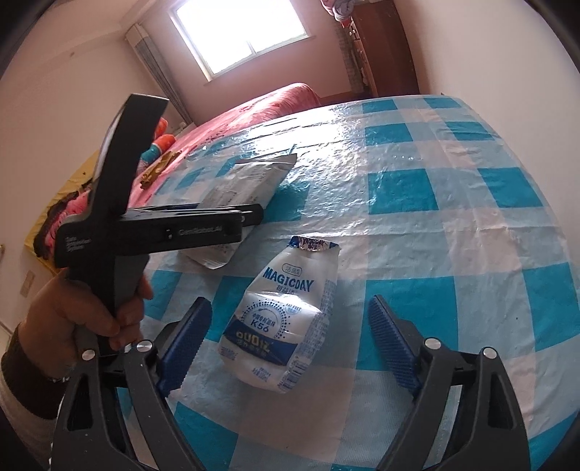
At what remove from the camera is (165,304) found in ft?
0.605

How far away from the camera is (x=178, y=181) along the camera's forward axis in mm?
389

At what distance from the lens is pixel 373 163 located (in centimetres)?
20.3

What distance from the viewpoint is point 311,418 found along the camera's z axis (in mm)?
90

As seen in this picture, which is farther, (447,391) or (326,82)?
(326,82)

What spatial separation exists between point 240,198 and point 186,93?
3257 millimetres

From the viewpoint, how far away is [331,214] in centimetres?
18.0

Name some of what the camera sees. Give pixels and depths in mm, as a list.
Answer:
- white MAGICDAY milk pouch [283, 319]: 111 mm
- grey pack [247, 188]: 207 mm

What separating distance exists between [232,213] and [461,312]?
153 millimetres

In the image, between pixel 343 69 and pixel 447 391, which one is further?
pixel 343 69

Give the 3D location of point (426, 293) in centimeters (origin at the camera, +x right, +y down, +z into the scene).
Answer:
(7.8, 3.1, 11.0)

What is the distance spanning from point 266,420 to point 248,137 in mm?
429

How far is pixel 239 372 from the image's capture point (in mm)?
100

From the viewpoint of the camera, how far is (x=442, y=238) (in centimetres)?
12.6

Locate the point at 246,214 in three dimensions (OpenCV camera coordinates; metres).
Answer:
(-0.038, -0.022, 0.184)

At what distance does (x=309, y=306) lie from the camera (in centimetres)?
11.2

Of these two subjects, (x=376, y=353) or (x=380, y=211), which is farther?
(x=380, y=211)

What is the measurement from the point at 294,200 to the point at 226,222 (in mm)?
85
